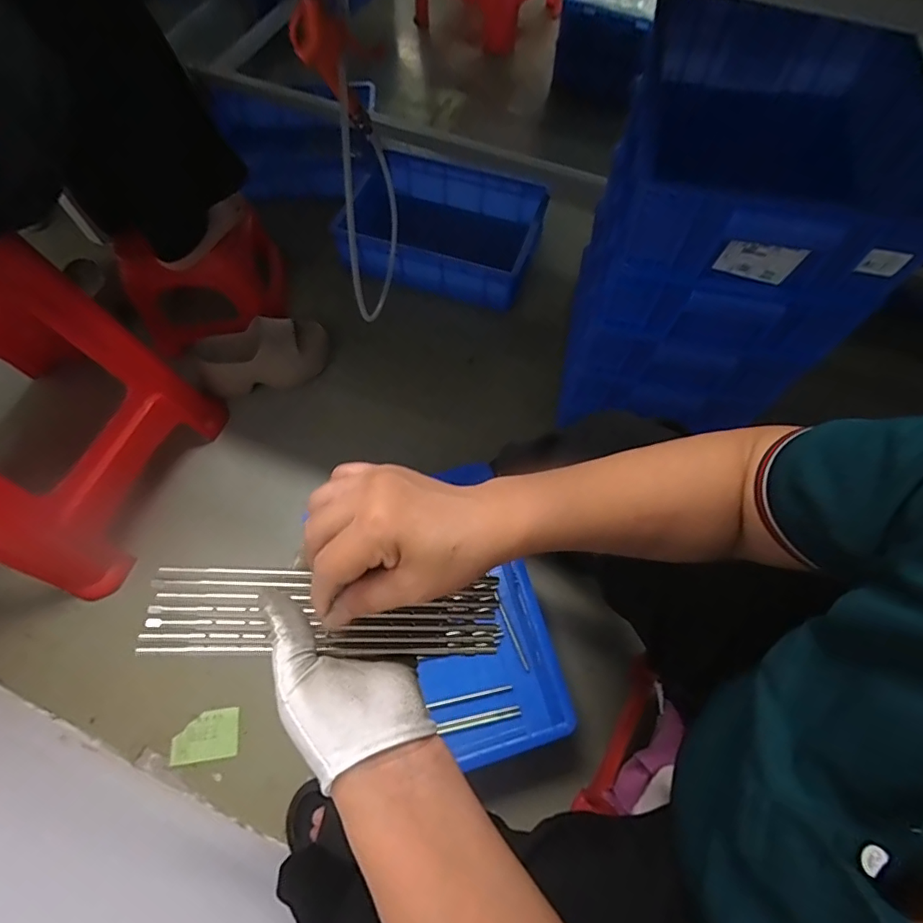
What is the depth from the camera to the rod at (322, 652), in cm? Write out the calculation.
Opposite edges: (136, 654), (495, 652)
Actual span across the view ≈ 22.6 cm
Span in pixels = √((495 − 136)² + (654 − 652)²) = 359 px
Focal length ≈ 510 px
Depth = focal length × actual span / span in pixels = 510 × 22.6 / 359 = 32.1 cm
